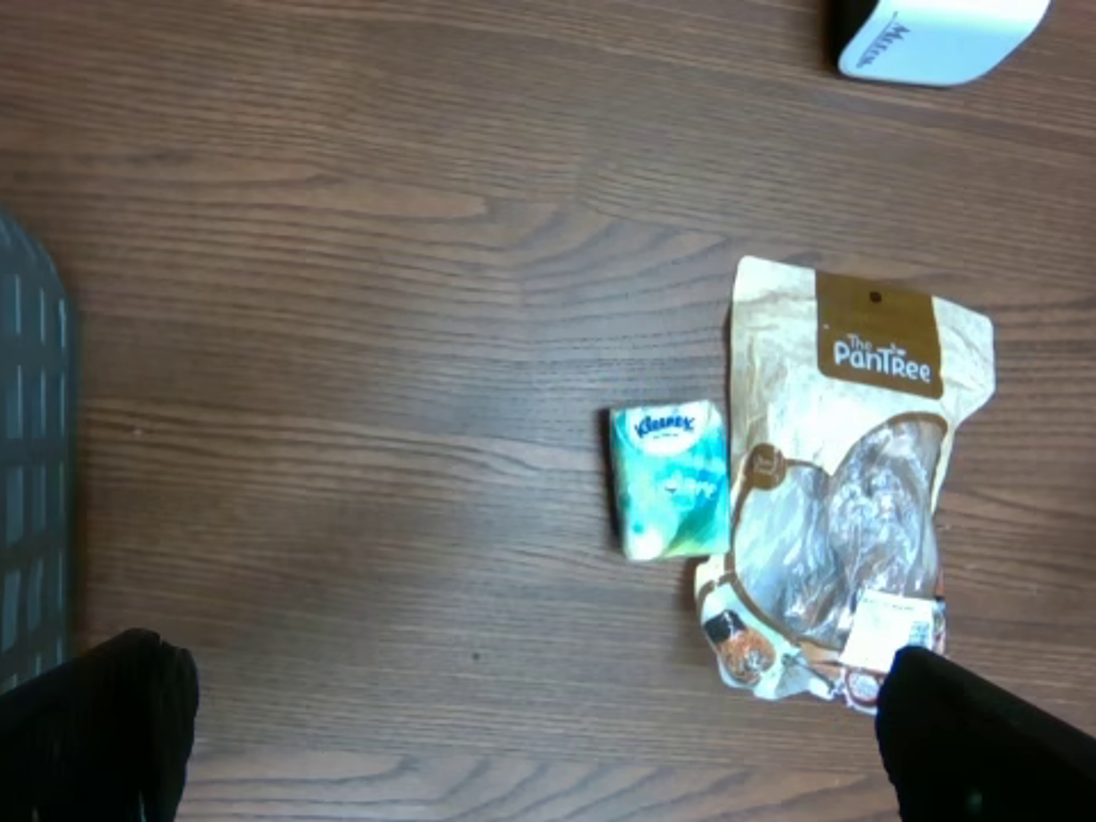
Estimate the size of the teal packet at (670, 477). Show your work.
Real span: about 7.2 cm
Edge pixels: (665, 407), (677, 555)
Span in the image = sqrt((677 - 665)^2 + (555 - 407)^2) = 148 px
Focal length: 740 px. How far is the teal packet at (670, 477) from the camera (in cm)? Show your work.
Depth = focal length * real span / span in the image = 740 * 7.2 / 148 = 36.0 cm
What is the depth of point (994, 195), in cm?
42.7
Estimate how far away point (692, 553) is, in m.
0.361
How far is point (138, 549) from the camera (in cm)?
35.5
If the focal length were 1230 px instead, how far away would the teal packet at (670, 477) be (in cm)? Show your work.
Depth = focal length * real span / span in the image = 1230 * 7.2 / 148 = 59.8 cm
